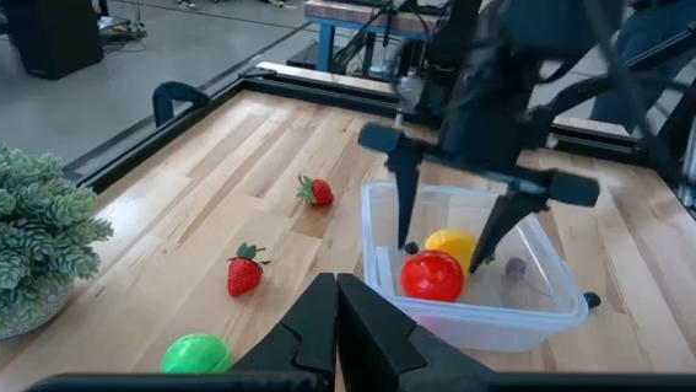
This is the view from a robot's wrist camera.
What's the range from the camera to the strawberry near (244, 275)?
36 centimetres

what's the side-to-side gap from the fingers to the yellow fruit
right by 13 centimetres

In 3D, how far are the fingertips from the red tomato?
26 centimetres

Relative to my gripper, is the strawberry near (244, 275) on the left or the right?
left

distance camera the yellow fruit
38 centimetres

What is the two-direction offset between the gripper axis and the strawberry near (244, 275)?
left by 7 centimetres; down by 11 centimetres

